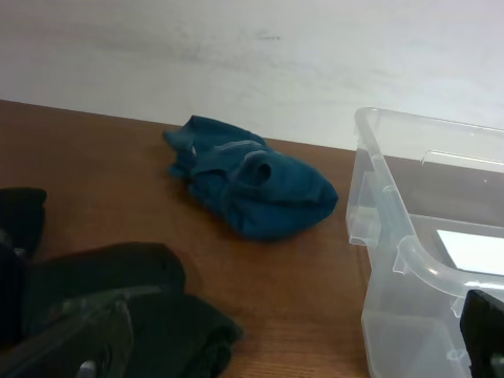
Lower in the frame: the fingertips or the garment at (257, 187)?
the fingertips
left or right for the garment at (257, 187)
left
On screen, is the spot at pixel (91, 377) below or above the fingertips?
below
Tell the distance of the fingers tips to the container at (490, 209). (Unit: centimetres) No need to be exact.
44 cm
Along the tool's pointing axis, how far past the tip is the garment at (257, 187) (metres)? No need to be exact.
0.25 m
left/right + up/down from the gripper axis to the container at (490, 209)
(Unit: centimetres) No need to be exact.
right: 25 cm / down: 15 cm
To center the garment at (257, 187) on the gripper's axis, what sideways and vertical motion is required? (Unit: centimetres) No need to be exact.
left: 4 cm / down: 8 cm
